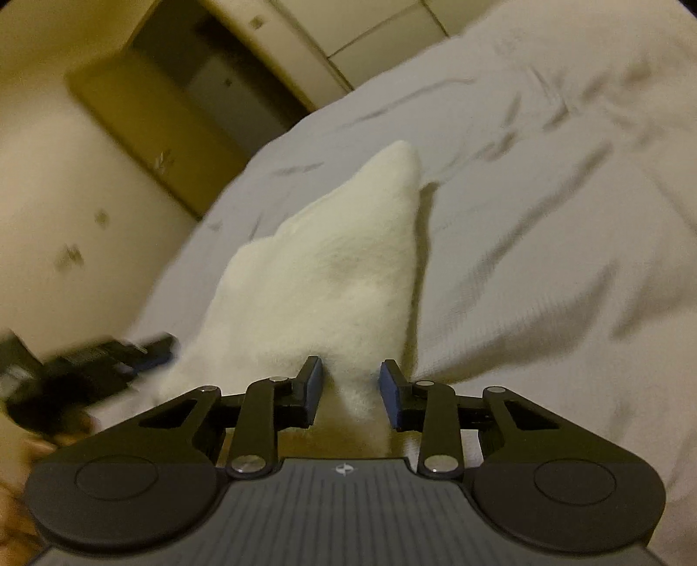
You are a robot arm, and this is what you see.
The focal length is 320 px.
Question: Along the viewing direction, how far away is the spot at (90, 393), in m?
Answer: 0.210 m

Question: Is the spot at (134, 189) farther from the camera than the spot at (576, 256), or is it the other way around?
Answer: The spot at (134, 189)

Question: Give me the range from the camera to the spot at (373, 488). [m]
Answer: 0.051 m

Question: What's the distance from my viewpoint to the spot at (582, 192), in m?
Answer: 0.181 m

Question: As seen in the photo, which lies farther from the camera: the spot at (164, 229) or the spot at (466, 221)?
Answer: The spot at (164, 229)

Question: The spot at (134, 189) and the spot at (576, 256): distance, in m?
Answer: 2.104 m

